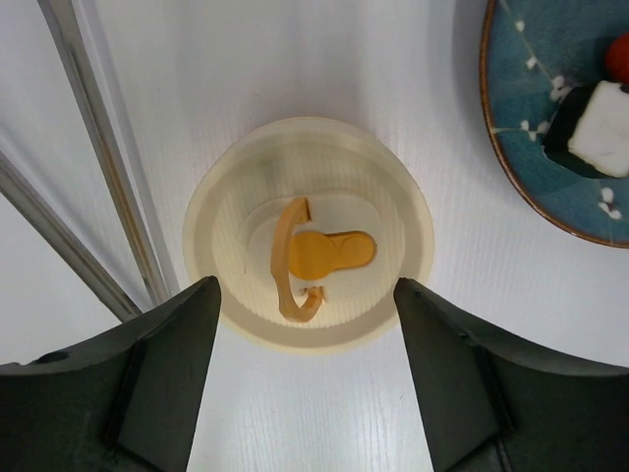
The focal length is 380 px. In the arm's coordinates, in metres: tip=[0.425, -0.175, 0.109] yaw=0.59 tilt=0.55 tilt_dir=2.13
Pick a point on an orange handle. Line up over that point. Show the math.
Orange handle: at (296, 213)
Where the gripper would land: (310, 262)
Gap right in the image ≈ -0.006 m
Gap up in the image ≈ 0.023 m
Image right, in the arm's axes = (cos(yaw), sin(yaw)) = (cos(0.59), sin(0.59)) = (0.831, 0.556)
Image up, in the arm's axes = (-sin(yaw), cos(yaw)) = (-0.556, 0.831)
Move = gap right * image right + gap up * image up = -0.006 * (0.831, 0.556) + 0.023 * (-0.556, 0.831) = (-0.018, 0.016) m
Goal = tip + move = (0.425, -0.175) + (-0.018, 0.016) = (0.407, -0.159) m
Length of the move = sqrt((-0.018)^2 + 0.016^2) = 0.024 m
Lined up to begin with (within 0.02 m)? 0.024 >= 0.02, so no
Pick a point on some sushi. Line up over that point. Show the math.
Sushi: at (586, 140)
Where the gripper would land: (310, 262)
Gap right in the image ≈ 0.135 m
Gap up in the image ≈ 0.054 m
Image right, in the arm's axes = (cos(yaw), sin(yaw)) = (cos(0.59), sin(0.59)) = (0.831, 0.556)
Image up, in the arm's axes = (-sin(yaw), cos(yaw)) = (-0.556, 0.831)
Move = gap right * image right + gap up * image up = 0.135 * (0.831, 0.556) + 0.054 * (-0.556, 0.831) = (0.082, 0.120) m
Goal = tip + move = (0.425, -0.175) + (0.082, 0.120) = (0.507, -0.055) m
Length of the move = sqrt(0.082^2 + 0.120^2) = 0.145 m
Lined up to begin with (within 0.02 m)? 0.145 >= 0.02, so no
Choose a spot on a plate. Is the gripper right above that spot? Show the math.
Plate: at (543, 46)
Where the gripper would land: (310, 262)
Gap right in the image ≈ 0.118 m
Gap up in the image ≈ 0.099 m
Image right, in the arm's axes = (cos(yaw), sin(yaw)) = (cos(0.59), sin(0.59)) = (0.831, 0.556)
Image up, in the arm's axes = (-sin(yaw), cos(yaw)) = (-0.556, 0.831)
Move = gap right * image right + gap up * image up = 0.118 * (0.831, 0.556) + 0.099 * (-0.556, 0.831) = (0.043, 0.148) m
Goal = tip + move = (0.425, -0.175) + (0.043, 0.148) = (0.468, -0.027) m
Length of the move = sqrt(0.043^2 + 0.148^2) = 0.154 m
Lined up (within 0.02 m)? 0.154 >= 0.02, so no
